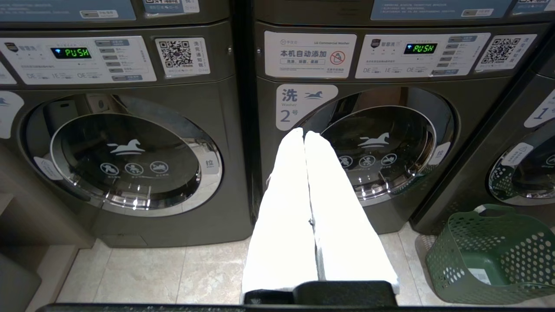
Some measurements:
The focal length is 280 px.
The z-distance from the camera to the point at [253, 149] is 0.946 m.
From the viewpoint of this photo, the point at [430, 256] is 1.221 m away.
The camera is separated from the point at [314, 46] by 0.609 m.
In this image, the depth of the point at [18, 115] is roughly 0.699 m.
Relative to the camera, the point at [439, 174] sits at a depth of 1.039 m.
Of the point at [436, 21] and the point at [338, 90], nearest the camera position is the point at [436, 21].
